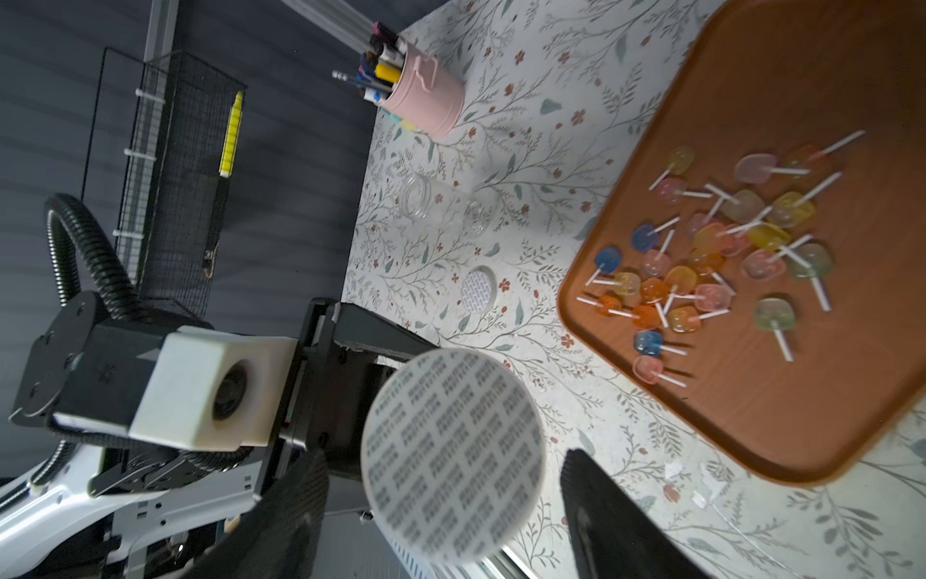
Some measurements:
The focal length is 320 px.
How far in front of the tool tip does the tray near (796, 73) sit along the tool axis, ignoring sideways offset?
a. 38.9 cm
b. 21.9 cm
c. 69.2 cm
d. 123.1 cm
b

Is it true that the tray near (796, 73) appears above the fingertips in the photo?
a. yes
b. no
a

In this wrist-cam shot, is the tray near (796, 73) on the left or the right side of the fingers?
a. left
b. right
b

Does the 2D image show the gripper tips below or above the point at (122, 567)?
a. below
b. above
b

